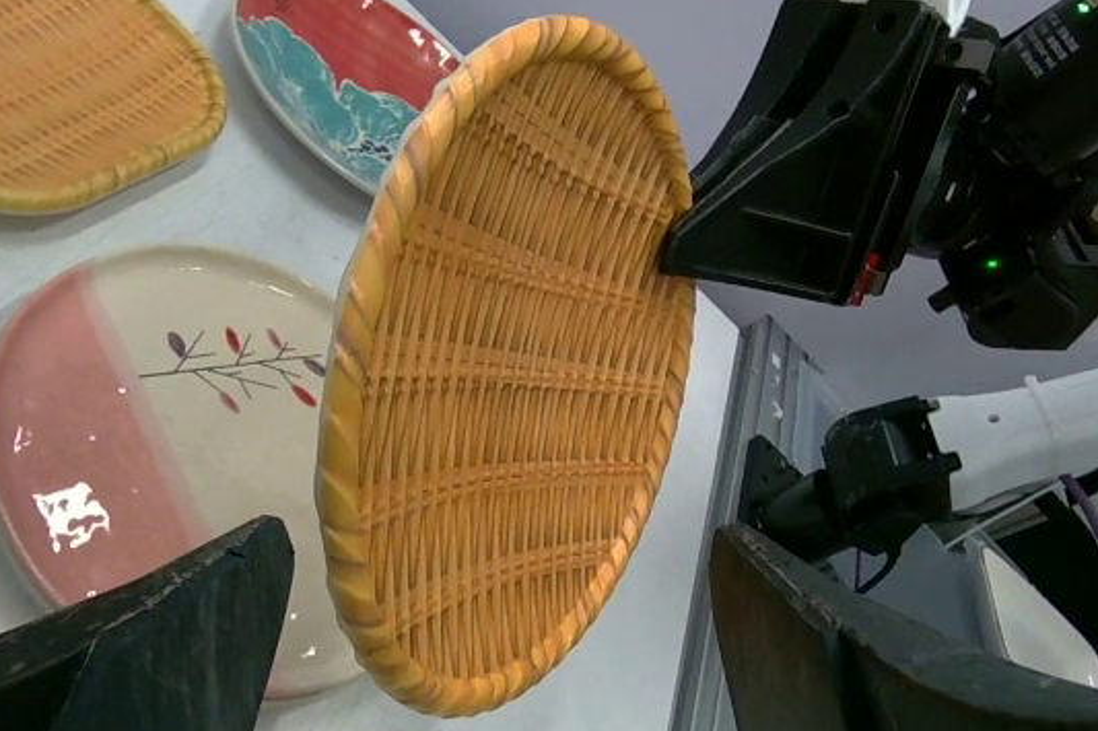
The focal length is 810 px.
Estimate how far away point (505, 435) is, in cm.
21.8
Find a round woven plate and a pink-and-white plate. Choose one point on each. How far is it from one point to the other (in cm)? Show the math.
Round woven plate: pixel (505, 384), depth ≈ 21.4 cm
Pink-and-white plate: pixel (153, 388), depth ≈ 33.6 cm
Gap across the image ≈ 15.0 cm
Depth gap = 33.6 - 21.4 = 12.2 cm
Straight-line distance = sqrt(gap across the image^2 + depth gap^2) = sqrt(15.0^2 + 12.2^2) = 19.3 cm
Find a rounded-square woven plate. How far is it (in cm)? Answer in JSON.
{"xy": [42, 85], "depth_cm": 38.3}
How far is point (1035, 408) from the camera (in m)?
0.506
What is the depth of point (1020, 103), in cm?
29.8
